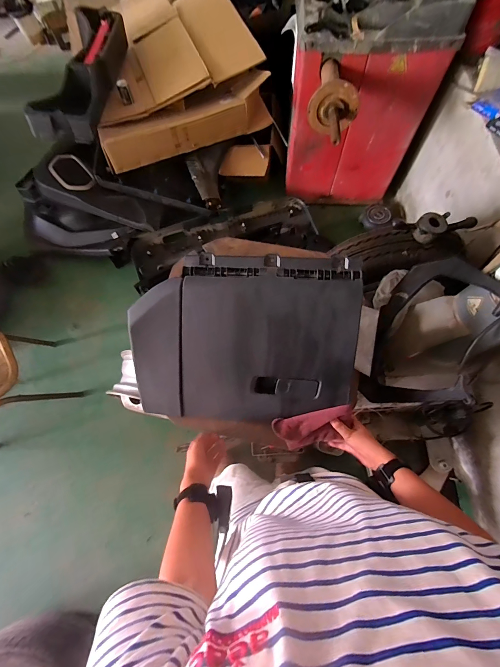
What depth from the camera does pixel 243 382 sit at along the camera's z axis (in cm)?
63.9

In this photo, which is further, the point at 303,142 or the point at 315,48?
the point at 303,142

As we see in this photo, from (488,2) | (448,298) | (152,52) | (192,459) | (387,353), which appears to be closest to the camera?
(192,459)

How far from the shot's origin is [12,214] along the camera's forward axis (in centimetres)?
196.8

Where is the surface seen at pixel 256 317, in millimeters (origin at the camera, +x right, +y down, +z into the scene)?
(12, -30, 585)

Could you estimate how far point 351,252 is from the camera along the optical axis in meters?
1.040

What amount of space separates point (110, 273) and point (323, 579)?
5.553ft

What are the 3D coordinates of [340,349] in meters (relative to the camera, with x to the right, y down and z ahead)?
(0.176, 0.030, 0.578)

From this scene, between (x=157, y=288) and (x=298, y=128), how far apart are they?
1.222 meters

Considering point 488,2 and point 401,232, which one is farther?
point 488,2

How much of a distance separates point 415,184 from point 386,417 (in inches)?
47.43

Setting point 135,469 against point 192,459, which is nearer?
point 192,459

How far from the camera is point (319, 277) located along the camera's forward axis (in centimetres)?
57.1

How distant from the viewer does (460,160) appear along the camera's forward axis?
3.931ft

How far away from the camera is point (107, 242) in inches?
60.60

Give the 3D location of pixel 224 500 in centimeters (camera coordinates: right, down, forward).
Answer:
(-4.5, 29.8, 53.3)

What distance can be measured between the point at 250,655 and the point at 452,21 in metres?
1.654

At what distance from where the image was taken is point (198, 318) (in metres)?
0.596

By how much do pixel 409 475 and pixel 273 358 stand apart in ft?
1.018

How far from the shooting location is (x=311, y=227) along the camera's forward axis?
62.21 inches

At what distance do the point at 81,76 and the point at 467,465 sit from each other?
6.962ft

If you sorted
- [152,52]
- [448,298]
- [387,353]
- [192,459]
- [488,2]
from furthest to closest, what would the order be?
1. [152,52]
2. [488,2]
3. [387,353]
4. [448,298]
5. [192,459]

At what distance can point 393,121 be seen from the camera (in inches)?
52.35
